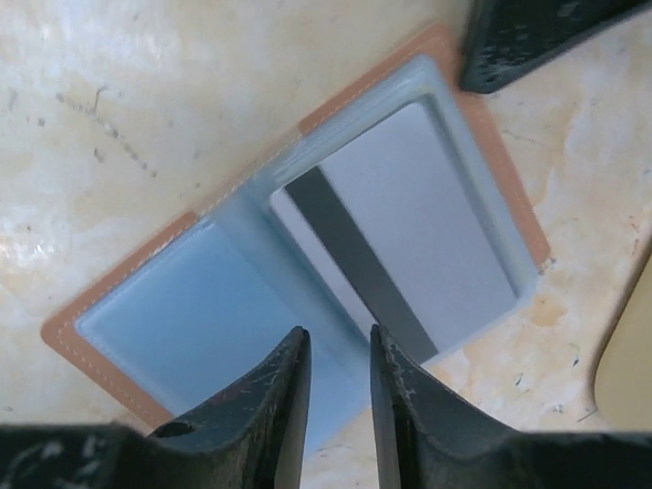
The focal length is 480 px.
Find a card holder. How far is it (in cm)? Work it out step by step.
Position in the image: (181, 318)
Opposite edges: (136, 414), (502, 144)
Size in the image = sqrt((502 - 136)**2 + (414 - 144)**2) = 455 px
True size ~ 16.5 cm
Distance = focal length * true size / size in the image = 480 * 16.5 / 455 = 17.4 cm
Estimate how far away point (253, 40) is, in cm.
14.3
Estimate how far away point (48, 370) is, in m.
0.151
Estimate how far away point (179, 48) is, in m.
0.137
